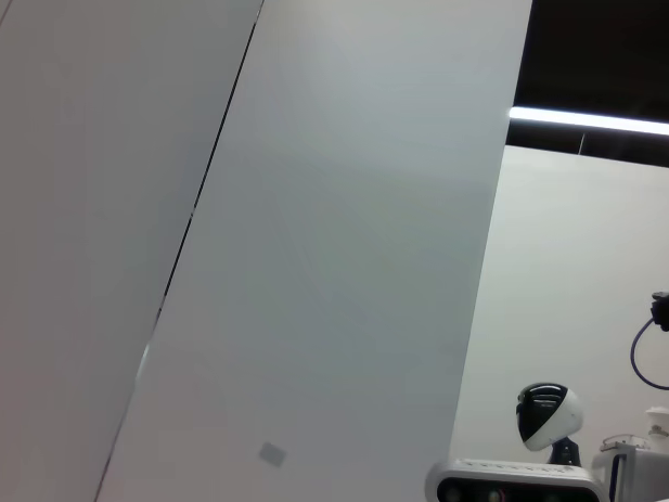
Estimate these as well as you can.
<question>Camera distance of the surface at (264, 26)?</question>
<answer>1032 millimetres</answer>
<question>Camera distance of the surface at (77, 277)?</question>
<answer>707 millimetres</answer>
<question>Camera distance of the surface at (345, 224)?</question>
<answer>894 millimetres</answer>
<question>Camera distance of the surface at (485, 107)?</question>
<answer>939 millimetres</answer>
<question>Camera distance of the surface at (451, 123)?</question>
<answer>936 millimetres</answer>
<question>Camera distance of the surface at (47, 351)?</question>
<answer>680 millimetres</answer>
